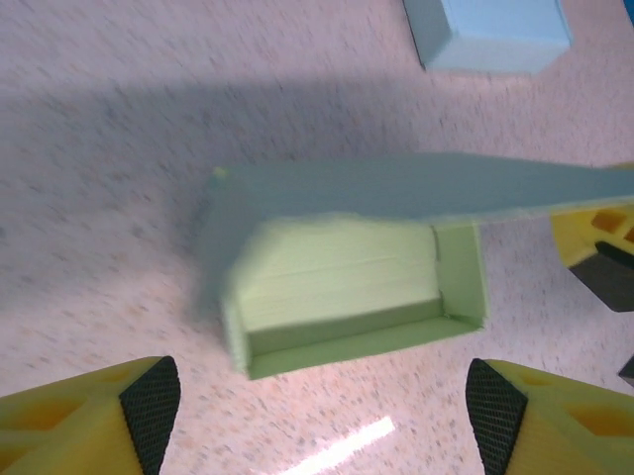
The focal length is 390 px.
[INFO] the paper box seen at <348, 297> depth value: 25.7 centimetres.
[INFO] camera-to-blue box seen at <485, 30> distance: 31.1 centimetres.
[INFO] camera-to-point <462, 323> distance: 26.7 centimetres.
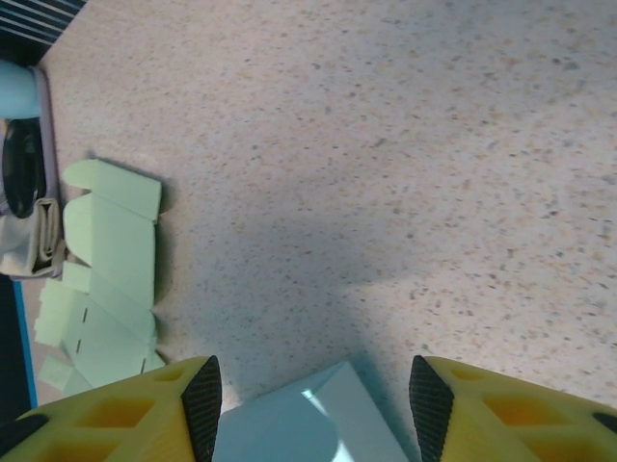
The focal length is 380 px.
[INFO] point <54, 15> depth value: 46.4 centimetres.
[INFO] camera-to-point <177, 209> distance: 36.7 centimetres.
[INFO] camera-to-point <471, 399> distance: 6.7 centimetres.
